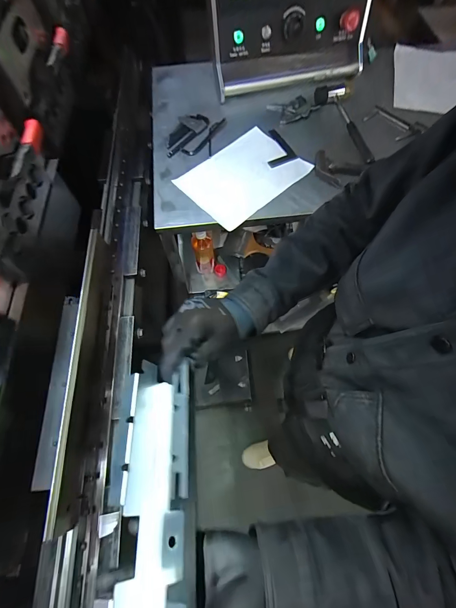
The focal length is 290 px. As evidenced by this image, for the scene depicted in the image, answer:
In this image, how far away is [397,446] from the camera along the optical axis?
0.912 ft

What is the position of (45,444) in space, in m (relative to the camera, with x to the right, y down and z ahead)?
(-0.398, 0.307, 0.638)

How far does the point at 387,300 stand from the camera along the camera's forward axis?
0.290 meters

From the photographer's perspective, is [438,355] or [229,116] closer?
[438,355]

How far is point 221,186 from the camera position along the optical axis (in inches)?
30.00

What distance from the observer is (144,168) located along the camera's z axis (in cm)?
81.8

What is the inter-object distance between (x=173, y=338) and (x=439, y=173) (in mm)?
311

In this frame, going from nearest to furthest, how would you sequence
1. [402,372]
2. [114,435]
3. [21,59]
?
[402,372]
[21,59]
[114,435]

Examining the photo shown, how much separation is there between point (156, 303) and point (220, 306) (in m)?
1.069

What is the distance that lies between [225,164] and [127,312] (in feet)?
1.518

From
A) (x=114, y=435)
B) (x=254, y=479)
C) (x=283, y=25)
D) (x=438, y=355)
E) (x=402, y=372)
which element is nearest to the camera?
(x=438, y=355)

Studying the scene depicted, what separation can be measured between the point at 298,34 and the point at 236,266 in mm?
662

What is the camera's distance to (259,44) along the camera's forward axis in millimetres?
787

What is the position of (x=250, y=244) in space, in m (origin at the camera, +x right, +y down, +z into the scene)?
(0.078, -0.207, 1.013)

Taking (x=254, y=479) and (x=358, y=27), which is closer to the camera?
(x=358, y=27)

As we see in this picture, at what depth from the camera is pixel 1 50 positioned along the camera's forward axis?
30.9 centimetres

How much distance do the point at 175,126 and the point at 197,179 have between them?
0.613ft

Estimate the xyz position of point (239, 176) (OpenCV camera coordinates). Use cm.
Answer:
(3.0, -33.7, 77.1)

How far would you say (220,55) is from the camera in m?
0.775

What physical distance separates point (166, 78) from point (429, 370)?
1056 mm

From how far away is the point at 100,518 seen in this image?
1.520 feet

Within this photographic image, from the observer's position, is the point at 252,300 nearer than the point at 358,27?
Yes

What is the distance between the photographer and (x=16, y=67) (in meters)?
0.332
